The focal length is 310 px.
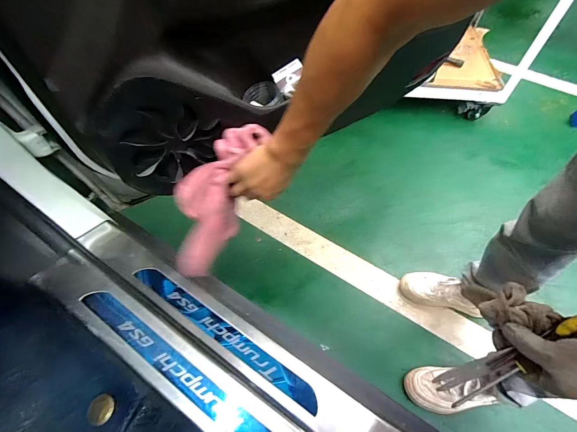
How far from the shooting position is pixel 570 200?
1.708ft

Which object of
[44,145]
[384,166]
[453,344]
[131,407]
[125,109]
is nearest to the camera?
[125,109]

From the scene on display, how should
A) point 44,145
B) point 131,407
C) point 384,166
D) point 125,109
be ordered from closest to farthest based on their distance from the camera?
point 125,109, point 131,407, point 44,145, point 384,166

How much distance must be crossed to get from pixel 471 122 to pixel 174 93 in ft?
4.730

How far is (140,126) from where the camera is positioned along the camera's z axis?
0.435 m

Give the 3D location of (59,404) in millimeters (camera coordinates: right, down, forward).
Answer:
(-354, 292, 477)

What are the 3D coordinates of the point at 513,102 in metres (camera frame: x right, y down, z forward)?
(1.129, -0.569, 1.550)

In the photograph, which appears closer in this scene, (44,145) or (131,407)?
(131,407)

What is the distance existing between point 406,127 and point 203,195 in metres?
1.161

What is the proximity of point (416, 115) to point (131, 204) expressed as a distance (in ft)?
4.105

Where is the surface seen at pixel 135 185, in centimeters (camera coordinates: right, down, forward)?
(-25.0, -5.1, 50.6)

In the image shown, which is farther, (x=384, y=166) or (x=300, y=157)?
(x=384, y=166)

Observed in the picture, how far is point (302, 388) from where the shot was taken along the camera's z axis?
0.468 metres

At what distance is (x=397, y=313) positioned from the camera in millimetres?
941

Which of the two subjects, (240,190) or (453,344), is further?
(453,344)

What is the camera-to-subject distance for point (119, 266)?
55.6 cm

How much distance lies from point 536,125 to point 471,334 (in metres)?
1.121

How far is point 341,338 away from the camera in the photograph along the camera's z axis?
0.891m

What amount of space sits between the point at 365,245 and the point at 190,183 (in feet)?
2.410

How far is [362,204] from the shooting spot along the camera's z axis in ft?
3.860

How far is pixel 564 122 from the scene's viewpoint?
4.706 feet

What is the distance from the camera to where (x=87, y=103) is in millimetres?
383

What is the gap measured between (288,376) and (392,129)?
1.189 m
